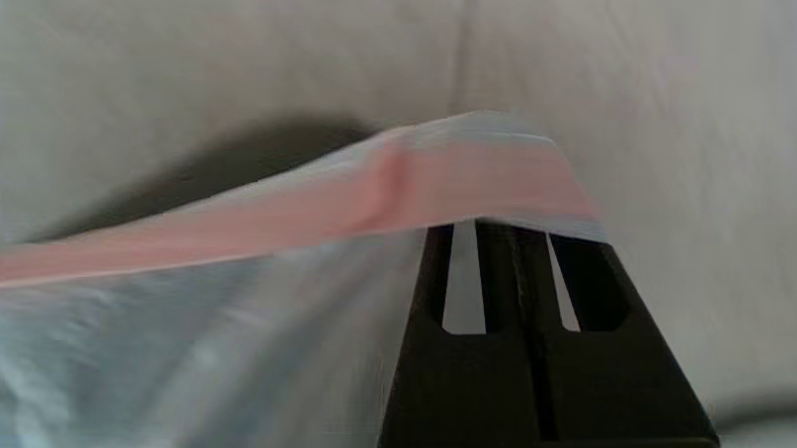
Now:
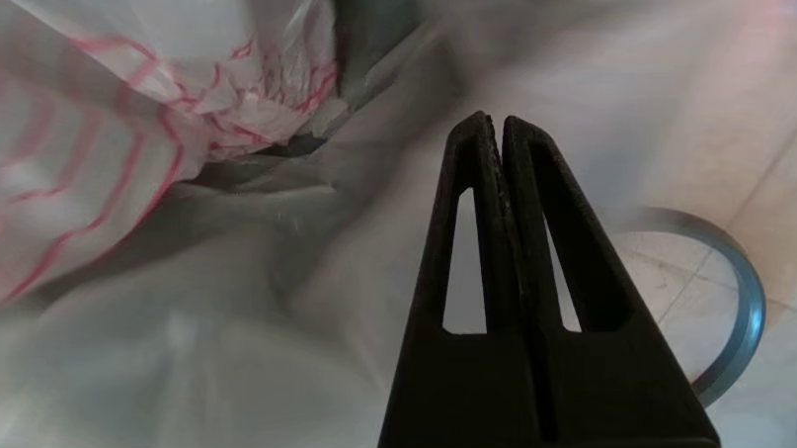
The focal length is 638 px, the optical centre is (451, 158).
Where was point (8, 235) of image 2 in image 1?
out of view
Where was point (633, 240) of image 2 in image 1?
[776, 443]
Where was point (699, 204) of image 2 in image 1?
out of view
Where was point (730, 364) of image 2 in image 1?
out of view
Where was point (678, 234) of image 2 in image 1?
out of view
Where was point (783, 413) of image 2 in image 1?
out of view
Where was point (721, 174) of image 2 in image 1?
out of view
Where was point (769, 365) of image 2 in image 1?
out of view
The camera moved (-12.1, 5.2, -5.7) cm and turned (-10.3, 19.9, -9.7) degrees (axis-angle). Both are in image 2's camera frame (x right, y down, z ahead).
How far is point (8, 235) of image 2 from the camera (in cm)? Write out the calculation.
Same point in image 1: out of view, so can't triangulate
Estimated depth ≈ 16.2 cm
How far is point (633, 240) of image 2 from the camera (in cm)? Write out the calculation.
Same point in image 1: (776, 443)
Lens distortion: small
With the camera's turn undone = (776, 443) rotated by (10.3, -19.9, 9.7) degrees = (485, 321)
Parallax in x = 485 − 633 = -148 px
Pixels from centre = 485 − 451 = 34 px
Depth = (focal length × move right − pixels from centre × move ahead) / parallax = (638 × (-12.1) − 34 × (-5.7)) / (-148) = (-7719.8 − (-193.8)) / (-148) = -7526 / (-148) = 50.9 cm
